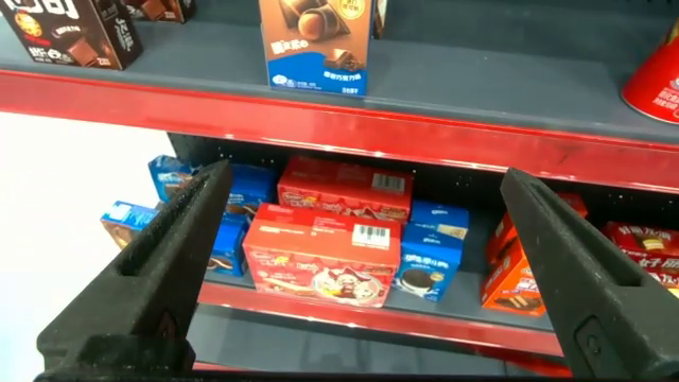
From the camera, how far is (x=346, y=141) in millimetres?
319

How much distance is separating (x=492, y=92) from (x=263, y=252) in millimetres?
373

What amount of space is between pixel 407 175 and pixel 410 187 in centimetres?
2.7

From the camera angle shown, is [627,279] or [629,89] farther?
[629,89]

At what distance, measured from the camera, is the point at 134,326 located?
0.067m

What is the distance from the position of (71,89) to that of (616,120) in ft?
1.705

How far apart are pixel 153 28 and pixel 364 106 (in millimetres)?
280

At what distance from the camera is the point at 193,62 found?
35.0 cm

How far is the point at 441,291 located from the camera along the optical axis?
595 millimetres

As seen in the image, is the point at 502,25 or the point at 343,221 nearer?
the point at 502,25

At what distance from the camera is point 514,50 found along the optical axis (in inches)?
15.32

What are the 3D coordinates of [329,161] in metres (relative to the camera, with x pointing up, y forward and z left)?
(0.059, 0.633, 0.018)

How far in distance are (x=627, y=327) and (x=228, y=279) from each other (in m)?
0.641

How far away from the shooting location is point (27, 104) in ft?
1.187

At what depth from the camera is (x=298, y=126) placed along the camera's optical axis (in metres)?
0.319

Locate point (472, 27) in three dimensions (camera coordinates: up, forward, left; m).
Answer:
(0.207, 0.427, -0.164)

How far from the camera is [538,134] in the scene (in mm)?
298

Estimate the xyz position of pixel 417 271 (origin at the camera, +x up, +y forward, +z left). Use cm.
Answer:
(-12.7, 57.6, -12.9)

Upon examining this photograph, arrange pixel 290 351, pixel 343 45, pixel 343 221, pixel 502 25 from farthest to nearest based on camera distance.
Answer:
pixel 290 351 → pixel 343 221 → pixel 502 25 → pixel 343 45

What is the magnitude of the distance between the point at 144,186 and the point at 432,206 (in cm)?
61.9

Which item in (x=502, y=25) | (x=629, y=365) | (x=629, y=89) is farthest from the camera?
(x=502, y=25)

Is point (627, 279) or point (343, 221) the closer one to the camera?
point (627, 279)

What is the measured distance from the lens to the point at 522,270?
0.515 metres
